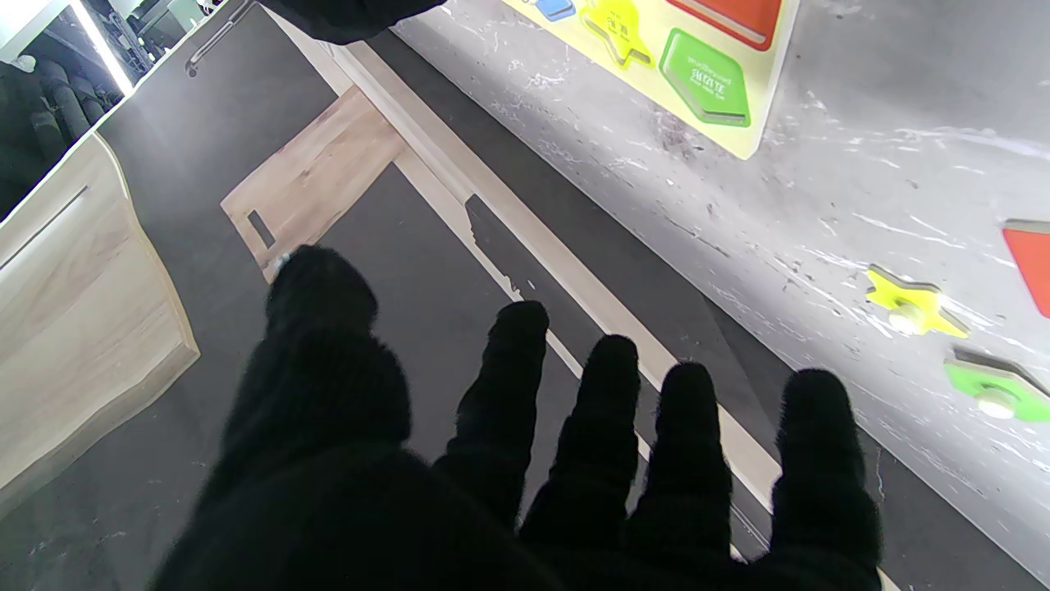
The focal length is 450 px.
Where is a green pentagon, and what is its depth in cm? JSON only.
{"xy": [705, 77], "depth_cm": 18.1}
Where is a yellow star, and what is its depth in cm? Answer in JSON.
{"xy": [911, 294], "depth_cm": 18.7}
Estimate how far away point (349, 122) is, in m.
0.649
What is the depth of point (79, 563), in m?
0.534
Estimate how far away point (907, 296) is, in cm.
19.1
